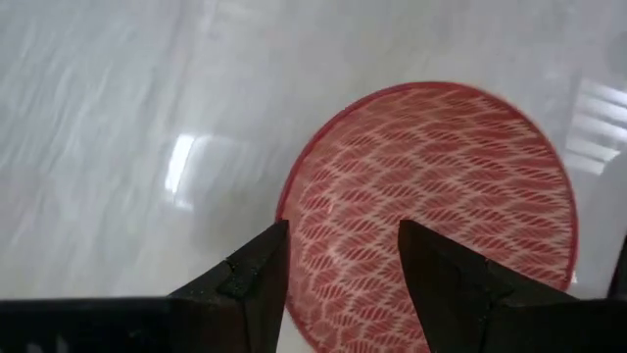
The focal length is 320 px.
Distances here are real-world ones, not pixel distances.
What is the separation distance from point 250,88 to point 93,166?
0.10m

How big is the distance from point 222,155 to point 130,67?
0.07m

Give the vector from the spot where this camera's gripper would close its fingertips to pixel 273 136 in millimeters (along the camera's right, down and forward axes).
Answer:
(-35, -45, 79)

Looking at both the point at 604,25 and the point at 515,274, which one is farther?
the point at 604,25

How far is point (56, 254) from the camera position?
17.3cm

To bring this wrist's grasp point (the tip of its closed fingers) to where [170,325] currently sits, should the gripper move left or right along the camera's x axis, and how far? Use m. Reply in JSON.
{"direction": "left", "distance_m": 0.026}

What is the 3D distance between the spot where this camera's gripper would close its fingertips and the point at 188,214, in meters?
0.11

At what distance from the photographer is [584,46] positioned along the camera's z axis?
214 mm

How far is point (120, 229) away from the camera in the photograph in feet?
0.58

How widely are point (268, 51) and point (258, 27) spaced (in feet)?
0.05

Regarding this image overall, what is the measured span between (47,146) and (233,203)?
0.11 meters

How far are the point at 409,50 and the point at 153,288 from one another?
0.21m

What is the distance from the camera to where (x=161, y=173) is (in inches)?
7.14

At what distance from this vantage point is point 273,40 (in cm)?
19.0

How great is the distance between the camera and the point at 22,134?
0.17m

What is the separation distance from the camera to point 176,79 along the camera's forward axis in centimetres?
18.2

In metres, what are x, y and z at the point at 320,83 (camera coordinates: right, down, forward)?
(0.003, -0.058, 0.193)

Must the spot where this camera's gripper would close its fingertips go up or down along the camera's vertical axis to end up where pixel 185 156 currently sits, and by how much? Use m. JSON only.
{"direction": "up", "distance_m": 0.033}

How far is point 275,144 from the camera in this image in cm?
18.8

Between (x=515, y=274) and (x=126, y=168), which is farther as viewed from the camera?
(x=126, y=168)

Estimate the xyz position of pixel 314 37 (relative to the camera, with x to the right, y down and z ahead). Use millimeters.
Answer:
(-1, -86, 192)

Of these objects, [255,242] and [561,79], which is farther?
[561,79]

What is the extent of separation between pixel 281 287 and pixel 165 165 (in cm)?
12.7

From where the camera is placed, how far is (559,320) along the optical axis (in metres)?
0.04

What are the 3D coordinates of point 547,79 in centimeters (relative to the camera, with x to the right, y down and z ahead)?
(15.6, -6.8, 21.2)
